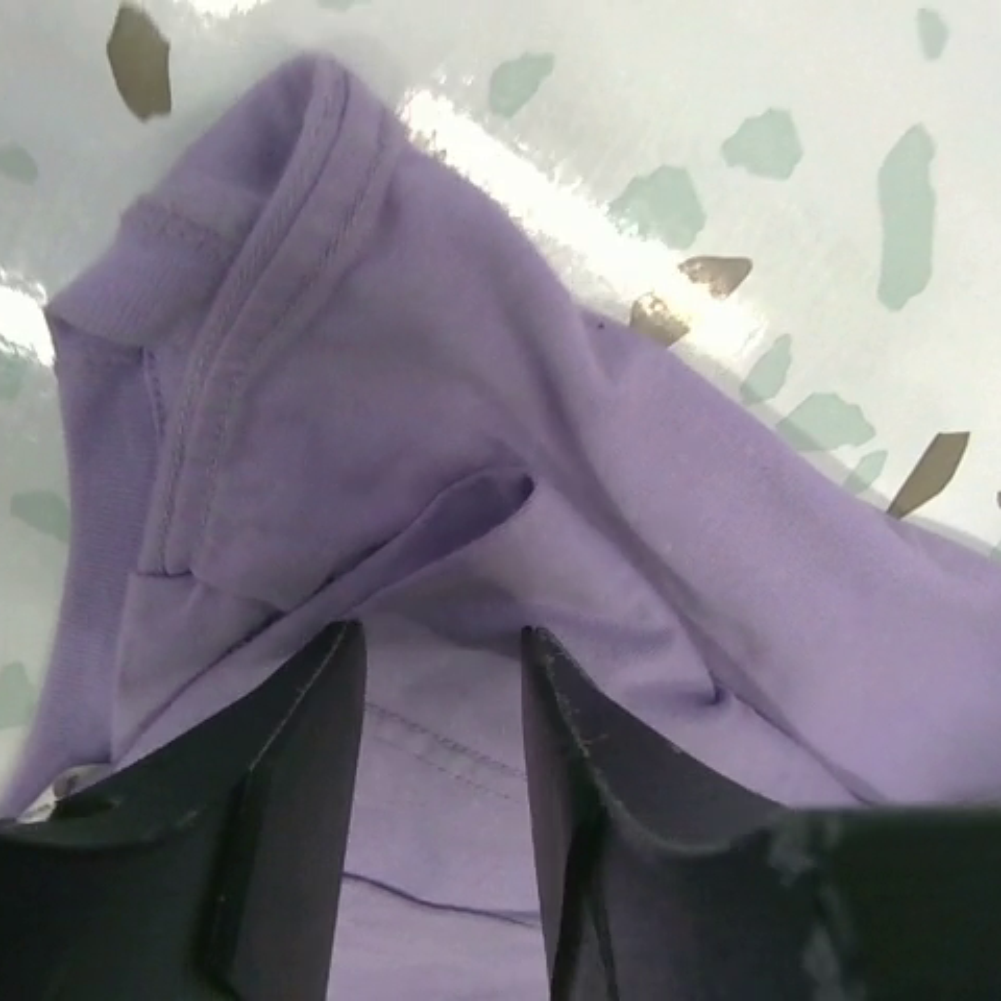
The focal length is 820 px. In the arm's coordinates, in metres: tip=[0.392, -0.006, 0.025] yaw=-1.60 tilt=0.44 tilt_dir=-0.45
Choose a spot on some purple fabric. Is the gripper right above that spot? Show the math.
Purple fabric: pixel (343, 405)
Spot straight below the gripper: (435, 626)
Gap right in the image ≈ -0.014 m
Gap up in the image ≈ 0.043 m
Image right, in the arm's axes = (cos(yaw), sin(yaw)) = (cos(-1.60), sin(-1.60)) = (-0.029, -1.000)
Image up, in the arm's axes = (-sin(yaw), cos(yaw)) = (1.000, -0.029)
Move = gap right · image right + gap up · image up = -0.014 · (-0.029, -1.000) + 0.043 · (1.000, -0.029) = (0.043, 0.013) m
New position = tip + move = (0.392, -0.006) + (0.043, 0.013) = (0.435, 0.007) m
Length of the move = √(0.043² + 0.013²) = 0.045 m
Lined up (within 0.02 m)? 0.045 ≥ 0.02, so no
